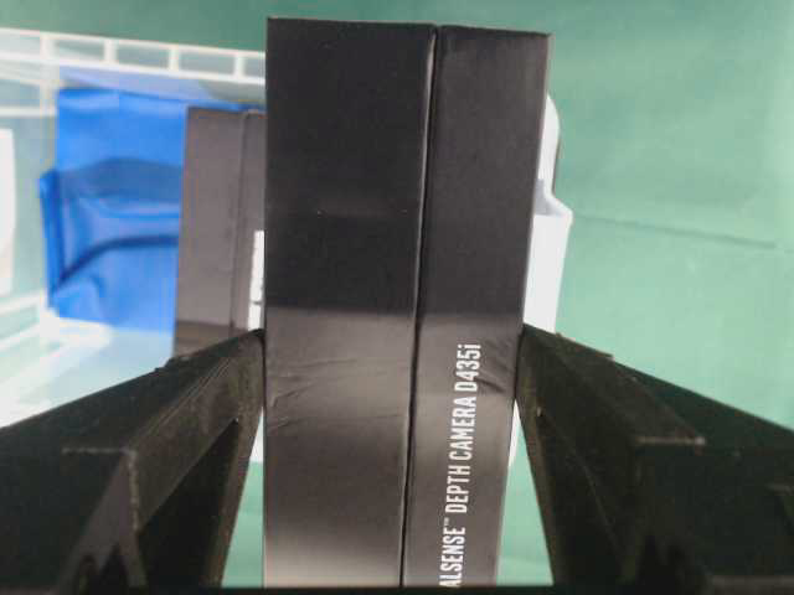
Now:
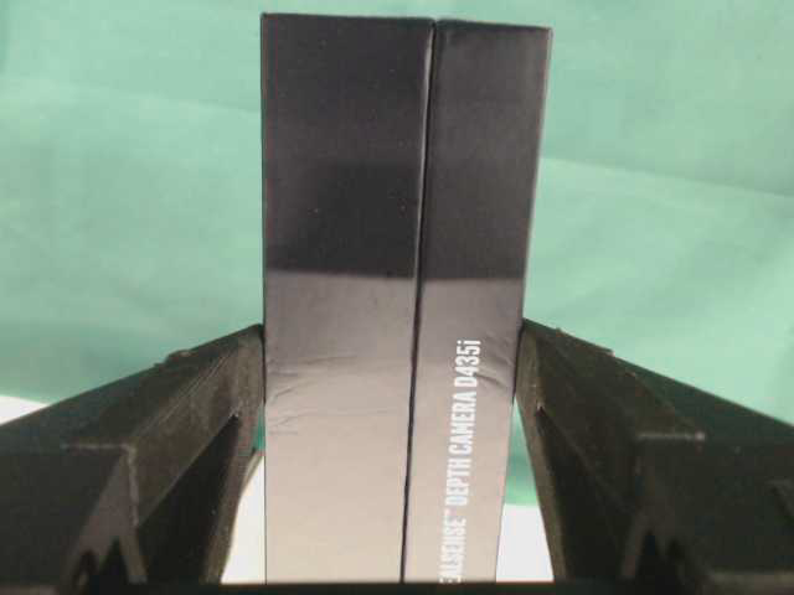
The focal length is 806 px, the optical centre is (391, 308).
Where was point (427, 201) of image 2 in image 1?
moved
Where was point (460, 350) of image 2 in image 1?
moved
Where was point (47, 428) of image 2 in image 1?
on the gripper
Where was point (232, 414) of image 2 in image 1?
on the gripper
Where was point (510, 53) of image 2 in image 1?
moved
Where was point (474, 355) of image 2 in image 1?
moved
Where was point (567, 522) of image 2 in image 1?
on the gripper
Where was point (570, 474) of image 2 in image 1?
on the gripper
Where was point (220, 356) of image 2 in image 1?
on the gripper
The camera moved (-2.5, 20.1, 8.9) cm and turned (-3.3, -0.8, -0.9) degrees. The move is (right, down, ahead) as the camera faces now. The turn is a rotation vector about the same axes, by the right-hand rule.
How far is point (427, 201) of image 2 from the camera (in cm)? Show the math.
Match in image 1: it moved, so can't triangulate
Depth by eye ≈ 14.2 cm
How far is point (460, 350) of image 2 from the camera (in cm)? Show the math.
Match in image 1: it moved, so can't triangulate
Depth by eye ≈ 15.6 cm
